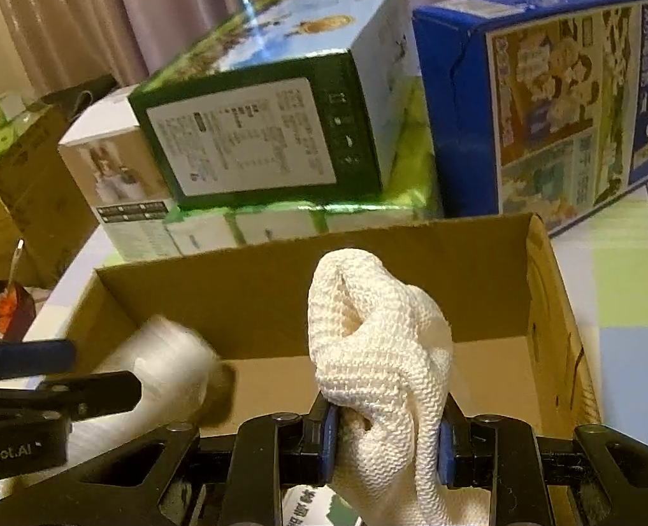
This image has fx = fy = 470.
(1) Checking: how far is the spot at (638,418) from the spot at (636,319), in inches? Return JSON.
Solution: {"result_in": 3.7}
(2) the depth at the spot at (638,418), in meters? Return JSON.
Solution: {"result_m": 0.280}
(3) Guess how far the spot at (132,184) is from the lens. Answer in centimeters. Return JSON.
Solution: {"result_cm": 48.1}
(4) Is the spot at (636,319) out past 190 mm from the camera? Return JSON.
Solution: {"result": true}
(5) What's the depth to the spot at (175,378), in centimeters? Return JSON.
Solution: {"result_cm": 35.9}
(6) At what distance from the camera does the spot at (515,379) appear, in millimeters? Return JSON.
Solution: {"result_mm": 336}
